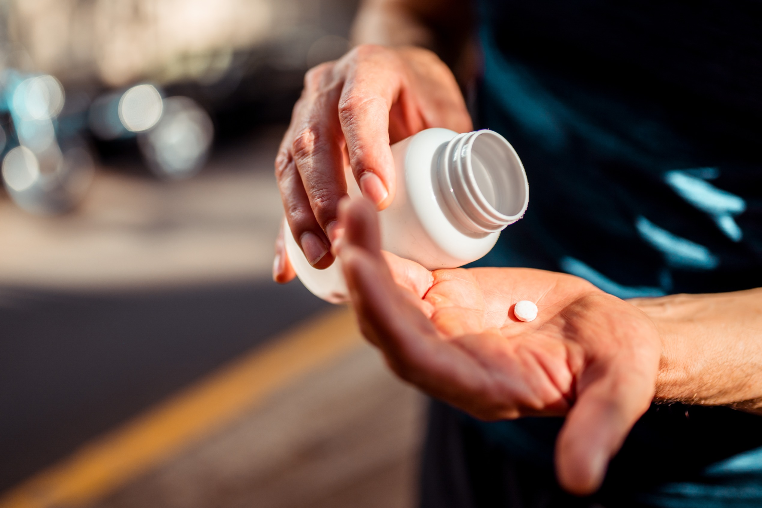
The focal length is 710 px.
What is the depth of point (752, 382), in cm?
27.8
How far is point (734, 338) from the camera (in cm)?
27.5
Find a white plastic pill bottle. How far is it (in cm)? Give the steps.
Pixel: (437, 204)
Edges: (300, 280), (518, 159)
Span in the image = √((518 - 300)² + (280 - 159)²) = 249 px
True span ≈ 9.5 cm
Distance from the camera = focal length × true span / span in the image = 710 × 9.5 / 249 = 27.1 cm
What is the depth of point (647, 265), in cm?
34.7
